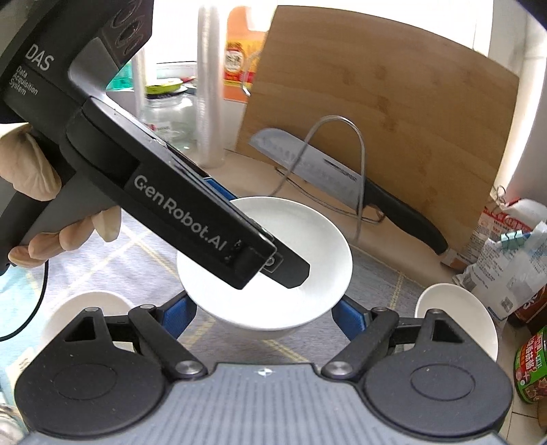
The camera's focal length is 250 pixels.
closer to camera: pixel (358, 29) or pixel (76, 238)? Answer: pixel (76, 238)
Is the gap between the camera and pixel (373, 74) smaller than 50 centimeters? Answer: yes
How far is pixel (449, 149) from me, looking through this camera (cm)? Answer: 22.4 centimeters
